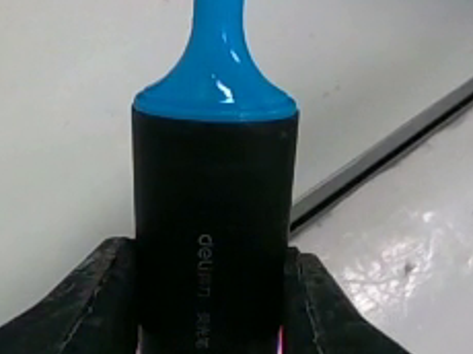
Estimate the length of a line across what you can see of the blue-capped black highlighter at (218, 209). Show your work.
Real size ≈ 2.5 cm
Edge pixels: (136, 209), (288, 209)
Apparent size = 288 - 136 = 152 px
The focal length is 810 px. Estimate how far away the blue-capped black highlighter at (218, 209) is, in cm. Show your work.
Distance from the camera = focal length × real size / apparent size = 810 × 2.5 / 152 = 13.3 cm
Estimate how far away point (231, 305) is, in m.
0.111
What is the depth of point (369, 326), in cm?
10.5
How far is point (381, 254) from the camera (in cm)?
38.1
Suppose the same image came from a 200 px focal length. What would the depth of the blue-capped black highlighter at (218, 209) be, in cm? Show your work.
Distance from the camera = focal length × real size / apparent size = 200 × 2.5 / 152 = 3.3 cm
